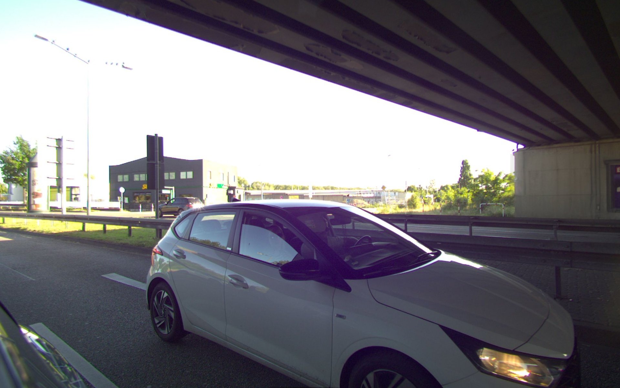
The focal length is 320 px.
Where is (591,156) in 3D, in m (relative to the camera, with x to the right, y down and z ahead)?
(16.93, -2.09, 19.02)

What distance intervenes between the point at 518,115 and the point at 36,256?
18578 millimetres

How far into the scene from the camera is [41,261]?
818 centimetres

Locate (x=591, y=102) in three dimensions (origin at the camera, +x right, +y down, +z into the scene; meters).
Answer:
(13.60, -4.19, 15.32)

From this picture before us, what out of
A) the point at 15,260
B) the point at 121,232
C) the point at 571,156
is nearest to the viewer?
the point at 15,260

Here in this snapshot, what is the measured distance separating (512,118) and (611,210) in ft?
27.2

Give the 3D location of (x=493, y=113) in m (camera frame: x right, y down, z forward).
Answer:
(8.95, -3.69, 15.33)

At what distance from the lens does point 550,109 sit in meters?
13.4

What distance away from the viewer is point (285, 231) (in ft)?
13.8

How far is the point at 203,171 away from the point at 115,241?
3896cm

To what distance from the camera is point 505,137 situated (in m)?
19.2

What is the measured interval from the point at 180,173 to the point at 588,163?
4662cm

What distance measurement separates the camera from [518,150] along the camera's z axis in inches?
847

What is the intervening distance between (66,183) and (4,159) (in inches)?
1261

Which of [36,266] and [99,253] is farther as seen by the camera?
[99,253]

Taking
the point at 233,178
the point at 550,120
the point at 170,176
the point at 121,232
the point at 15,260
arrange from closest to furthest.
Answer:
the point at 15,260 < the point at 121,232 < the point at 550,120 < the point at 170,176 < the point at 233,178

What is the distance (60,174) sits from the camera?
68.9ft

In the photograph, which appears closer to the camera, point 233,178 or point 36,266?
point 36,266

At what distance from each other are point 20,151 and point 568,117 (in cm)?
5836

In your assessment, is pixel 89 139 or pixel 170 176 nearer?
pixel 89 139

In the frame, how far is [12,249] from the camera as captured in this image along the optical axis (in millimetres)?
10463

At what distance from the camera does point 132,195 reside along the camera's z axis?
169 ft

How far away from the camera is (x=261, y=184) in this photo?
257ft
